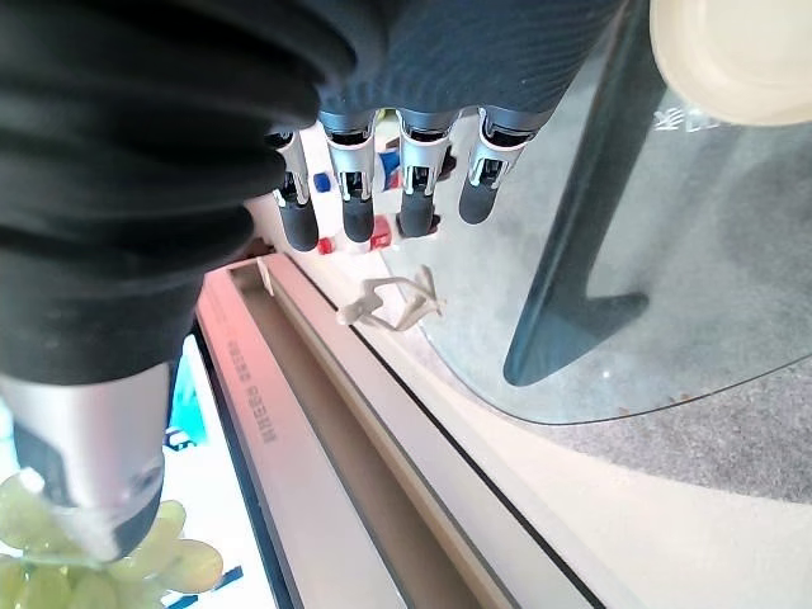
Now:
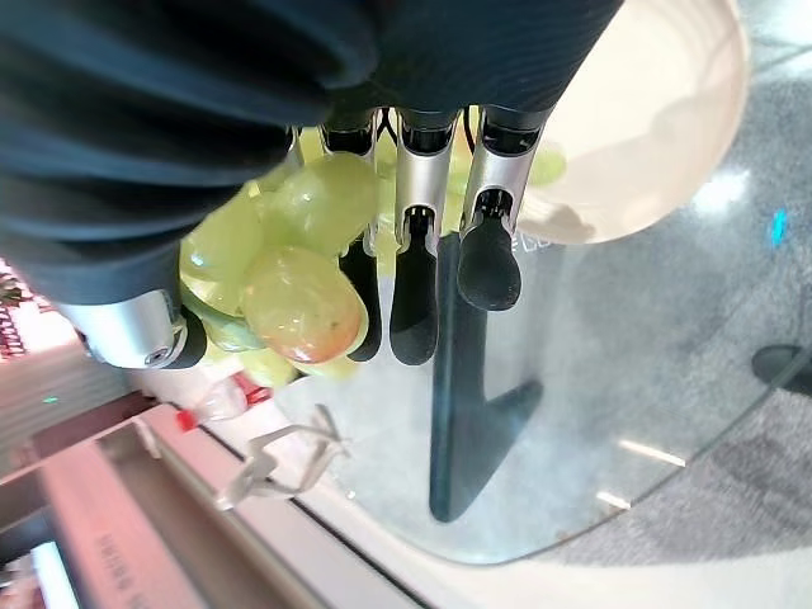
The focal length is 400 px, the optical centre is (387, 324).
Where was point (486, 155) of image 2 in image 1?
on the gripper
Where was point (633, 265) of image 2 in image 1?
[806, 187]
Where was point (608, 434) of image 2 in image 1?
[702, 360]
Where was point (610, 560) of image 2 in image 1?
[657, 471]
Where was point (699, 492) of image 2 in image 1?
[776, 435]
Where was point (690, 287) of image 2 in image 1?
out of view
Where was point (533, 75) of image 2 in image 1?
on the gripper
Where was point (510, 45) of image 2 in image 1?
on the gripper
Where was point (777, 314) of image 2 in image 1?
out of view
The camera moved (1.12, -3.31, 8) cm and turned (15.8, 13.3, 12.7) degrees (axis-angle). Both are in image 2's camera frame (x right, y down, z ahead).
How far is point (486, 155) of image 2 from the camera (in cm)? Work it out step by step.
Same point in image 1: it moves with the camera, so can't triangulate
Estimated depth ≈ 11.3 cm
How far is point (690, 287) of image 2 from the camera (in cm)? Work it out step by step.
Same point in image 1: out of view, so can't triangulate
Estimated depth ≈ 64.0 cm
